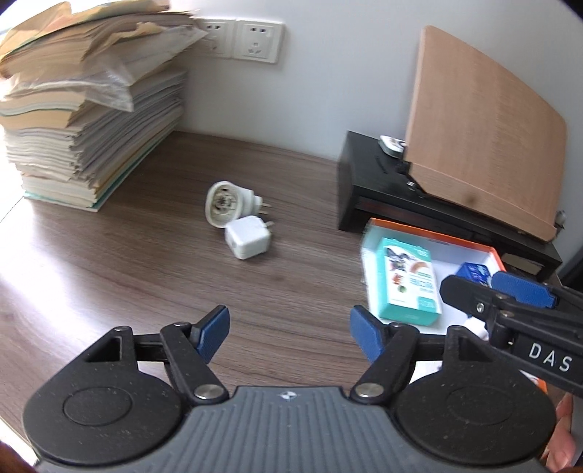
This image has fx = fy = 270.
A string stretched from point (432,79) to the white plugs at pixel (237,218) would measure 0.34 metres.
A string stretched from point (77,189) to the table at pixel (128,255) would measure 0.14 metres.
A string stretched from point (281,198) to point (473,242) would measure 0.30 metres.
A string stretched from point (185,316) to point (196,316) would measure 0.01 metres.
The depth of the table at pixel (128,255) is 0.28 metres.
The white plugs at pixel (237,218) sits 0.32 metres from the camera.
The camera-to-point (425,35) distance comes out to 0.27 metres.
